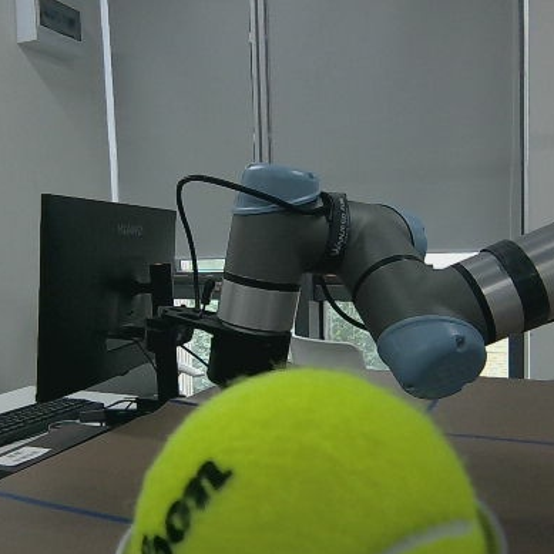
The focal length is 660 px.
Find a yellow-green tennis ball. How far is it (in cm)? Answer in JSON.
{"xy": [306, 499], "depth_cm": 15.0}
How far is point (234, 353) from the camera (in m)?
0.603
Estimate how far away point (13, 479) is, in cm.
76.4
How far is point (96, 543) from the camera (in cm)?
59.9
